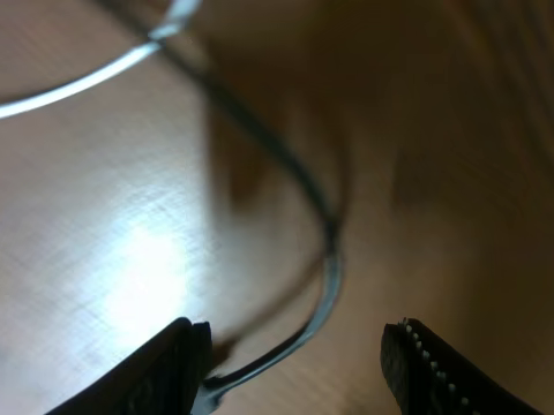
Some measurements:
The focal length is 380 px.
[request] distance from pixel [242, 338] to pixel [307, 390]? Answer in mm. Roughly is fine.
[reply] 38
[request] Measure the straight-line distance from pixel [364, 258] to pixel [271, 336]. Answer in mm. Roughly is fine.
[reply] 47
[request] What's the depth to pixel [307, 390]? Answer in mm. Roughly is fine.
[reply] 155
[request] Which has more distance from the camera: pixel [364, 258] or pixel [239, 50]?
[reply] pixel [364, 258]
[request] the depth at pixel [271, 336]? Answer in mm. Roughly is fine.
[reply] 145
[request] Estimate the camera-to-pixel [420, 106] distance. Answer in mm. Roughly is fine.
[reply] 120
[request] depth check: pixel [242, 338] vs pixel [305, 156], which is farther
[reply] pixel [242, 338]
